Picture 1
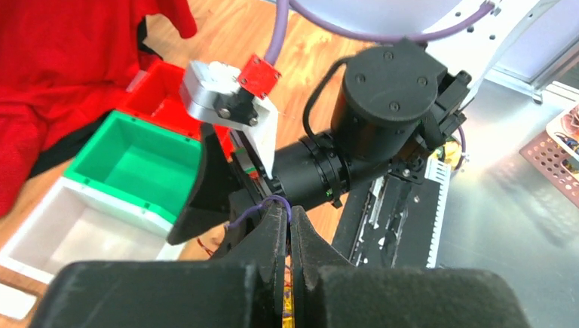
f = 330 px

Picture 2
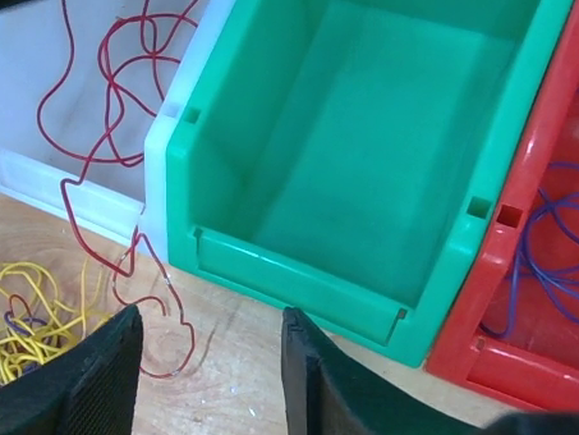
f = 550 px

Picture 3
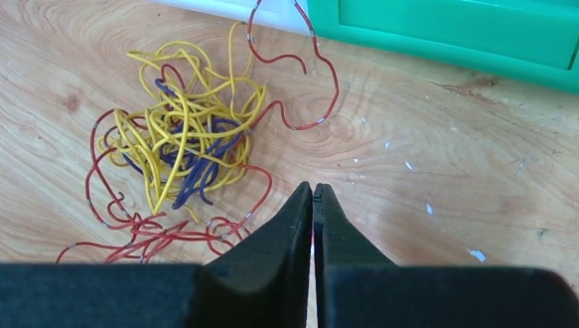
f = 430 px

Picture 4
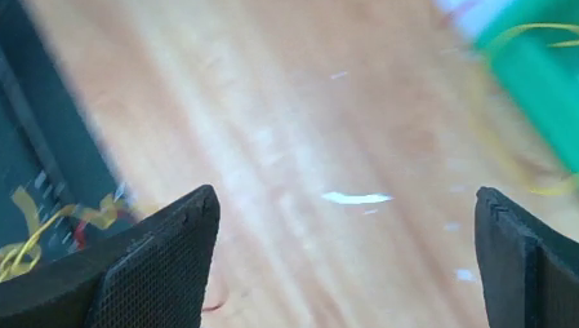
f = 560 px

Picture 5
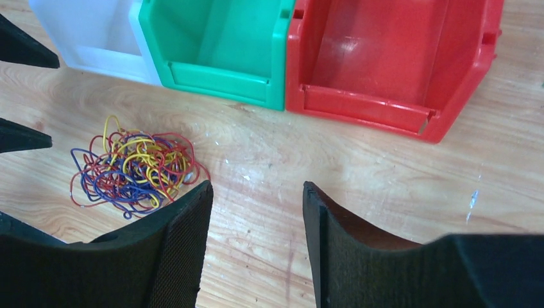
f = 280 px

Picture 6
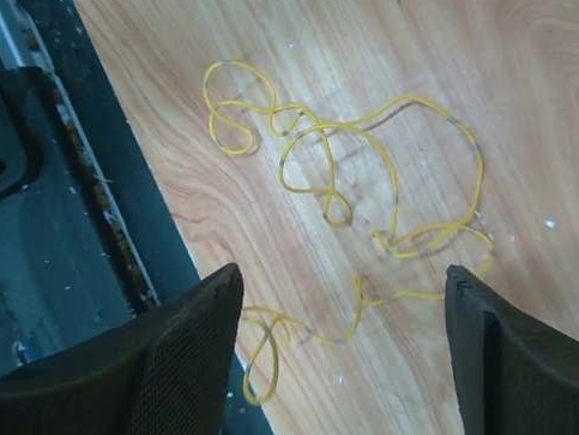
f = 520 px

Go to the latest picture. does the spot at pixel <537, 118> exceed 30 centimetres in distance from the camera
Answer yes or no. No.
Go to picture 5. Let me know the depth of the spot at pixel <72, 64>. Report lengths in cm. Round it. Around 29 centimetres.
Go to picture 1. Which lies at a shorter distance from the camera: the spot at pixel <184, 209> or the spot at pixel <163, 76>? The spot at pixel <184, 209> sits closer.
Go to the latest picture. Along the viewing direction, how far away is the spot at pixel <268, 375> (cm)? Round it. Maybe 22 centimetres.
